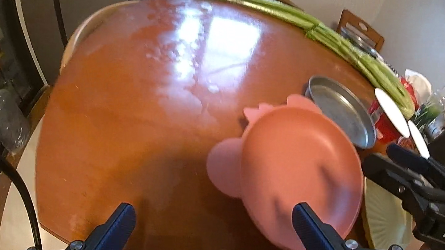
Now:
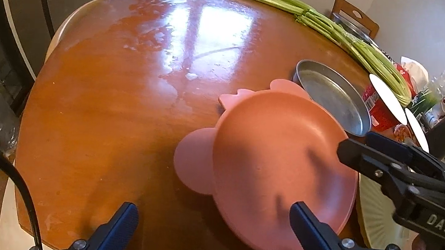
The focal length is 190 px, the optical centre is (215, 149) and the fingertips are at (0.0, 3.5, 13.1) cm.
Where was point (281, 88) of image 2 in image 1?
[297, 104]
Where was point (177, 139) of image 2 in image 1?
[204, 147]
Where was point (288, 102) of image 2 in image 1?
[304, 117]
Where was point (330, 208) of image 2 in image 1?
[338, 214]
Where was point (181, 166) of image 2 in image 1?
[214, 172]
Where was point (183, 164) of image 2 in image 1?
[216, 171]
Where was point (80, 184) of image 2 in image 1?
[107, 186]
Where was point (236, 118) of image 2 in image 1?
[259, 131]
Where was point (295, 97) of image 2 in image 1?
[310, 113]
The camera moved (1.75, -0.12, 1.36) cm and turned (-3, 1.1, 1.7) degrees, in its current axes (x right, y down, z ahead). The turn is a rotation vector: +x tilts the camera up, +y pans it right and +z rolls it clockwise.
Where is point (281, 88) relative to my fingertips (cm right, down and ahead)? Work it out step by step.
Match in image 1: (297, 104)
Lens distortion: too large to triangulate
Depth ≈ 17.5 cm
Right of the camera ≈ 6.6 cm
Down from the camera ≈ -6.2 cm
From the fingertips = (right, down, depth) − fingertips = (6.6, -6.2, 17.5) − (0.0, 3.5, 13.1) = (6.6, -9.7, 4.4) cm
Between the fingers? no
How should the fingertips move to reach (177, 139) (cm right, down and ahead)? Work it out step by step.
Match in image 1: (204, 147)
Lens distortion: small
Corrected for the turn = (204, 147) rotated by (3, -1.1, -1.7) degrees = (200, 137)
Shift in x = 200 − 177 = 23 px
Pixels from centre = 200 − 215 = -15 px
Depth = (focal length × move right − pixels from centre × move ahead) ÷ shift = (190 × 1.75 − (-15) × 1.36) ÷ 23 = (332.5 − (-20.4)) ÷ 23 = 352.9 ÷ 23 = 15.3 cm
Right of the camera ≈ -3.2 cm
Down from the camera ≈ -0.9 cm
From the fingertips = (right, down, depth) − fingertips = (-3.2, -0.9, 15.3) − (0.0, 3.5, 13.1) = (-3.2, -4.4, 2.2) cm
Between the fingers? no
